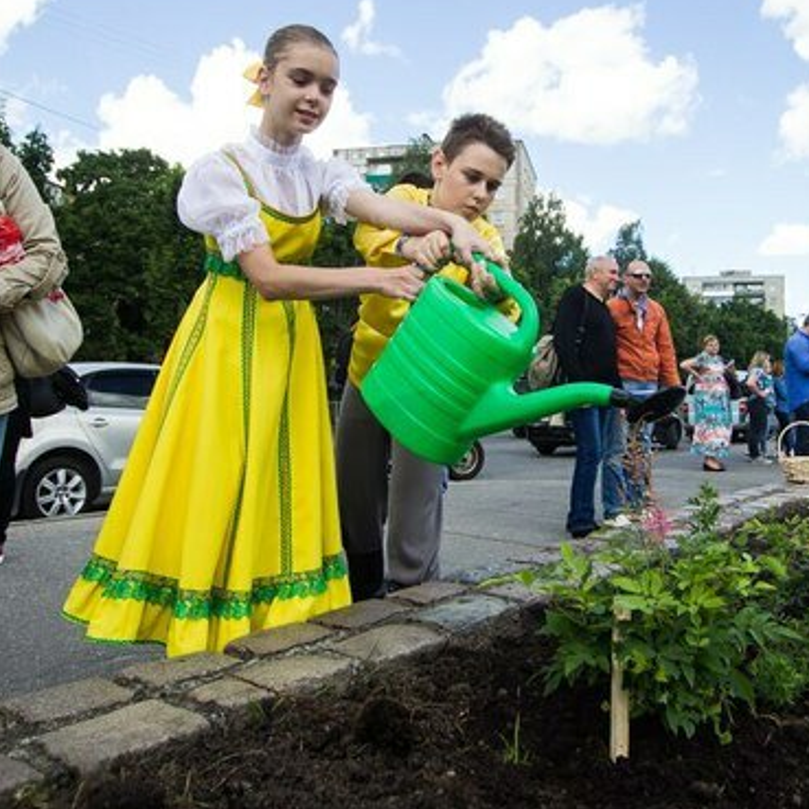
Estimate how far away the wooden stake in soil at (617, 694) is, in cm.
153.7
